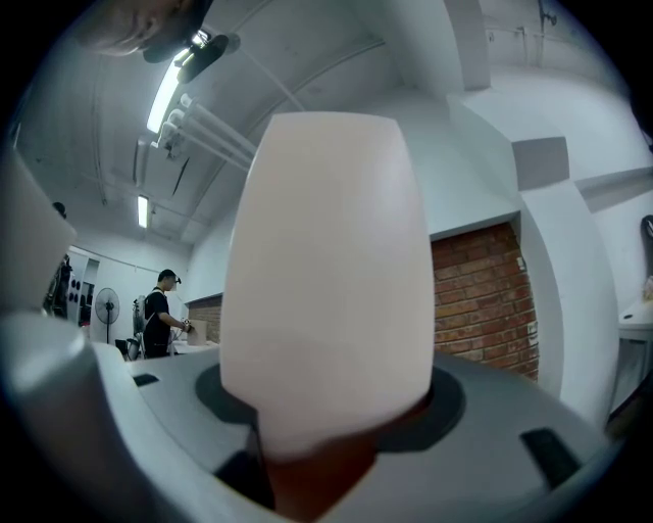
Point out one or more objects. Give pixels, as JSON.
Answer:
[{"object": "broad beige folder", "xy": [328, 267]}]

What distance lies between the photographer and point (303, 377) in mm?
44

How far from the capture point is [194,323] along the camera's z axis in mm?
1413

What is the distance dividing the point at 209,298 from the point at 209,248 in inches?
35.79

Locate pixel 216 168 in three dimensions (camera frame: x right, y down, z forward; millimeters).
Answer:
(-1741, -1452, 1883)

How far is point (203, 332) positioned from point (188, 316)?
2704 mm

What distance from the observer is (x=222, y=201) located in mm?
2426

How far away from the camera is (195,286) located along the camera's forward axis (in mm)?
2543

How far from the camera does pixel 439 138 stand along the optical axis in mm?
670

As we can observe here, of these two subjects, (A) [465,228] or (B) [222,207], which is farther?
(B) [222,207]

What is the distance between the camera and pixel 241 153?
151.9cm

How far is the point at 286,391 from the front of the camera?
1.71 inches

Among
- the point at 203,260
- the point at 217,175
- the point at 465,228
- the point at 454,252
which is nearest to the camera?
the point at 465,228

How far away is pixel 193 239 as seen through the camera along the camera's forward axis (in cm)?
345.1

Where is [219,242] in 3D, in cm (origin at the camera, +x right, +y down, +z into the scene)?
(-169.8, -28.7, 211.8)

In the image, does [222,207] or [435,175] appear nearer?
[435,175]

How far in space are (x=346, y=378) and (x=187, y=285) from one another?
483.9 cm

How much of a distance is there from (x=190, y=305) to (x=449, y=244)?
4935 mm
